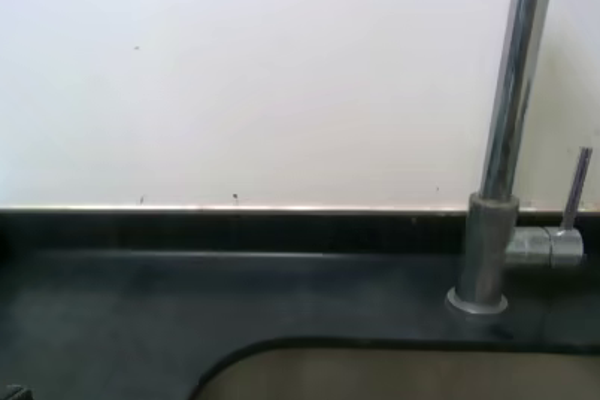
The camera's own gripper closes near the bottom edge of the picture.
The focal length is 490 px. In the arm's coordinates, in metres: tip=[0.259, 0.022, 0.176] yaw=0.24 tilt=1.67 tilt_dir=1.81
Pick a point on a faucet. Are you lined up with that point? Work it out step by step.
Faucet: pixel (499, 173)
Spot straight below the gripper: below the picture
Offset right in the picture ≈ 0.130 m
Offset up in the picture ≈ 0.251 m
Picture right, in the arm's axes = (cos(yaw), sin(yaw)) = (cos(0.24), sin(0.24)) = (0.971, 0.238)
Picture up, in the arm's axes = (-sin(yaw), cos(yaw)) = (-0.238, 0.971)
Move = offset right × picture right + offset up × picture up = 0.130 × (0.971, 0.238) + 0.251 × (-0.238, 0.971) = (0.066, 0.275) m
New position = tip + move = (0.259, 0.022) + (0.066, 0.275) = (0.325, 0.297) m
Distance to move = √(0.066² + 0.275²) = 0.283 m
Lined up (within 0.02 m)? 0.283 ≥ 0.02, so no
